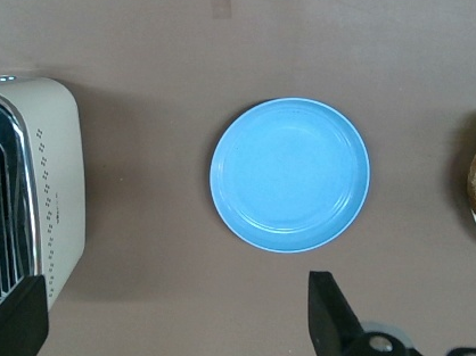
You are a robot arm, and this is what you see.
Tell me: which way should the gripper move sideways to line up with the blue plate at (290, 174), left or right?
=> right
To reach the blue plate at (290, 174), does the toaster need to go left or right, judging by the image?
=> right
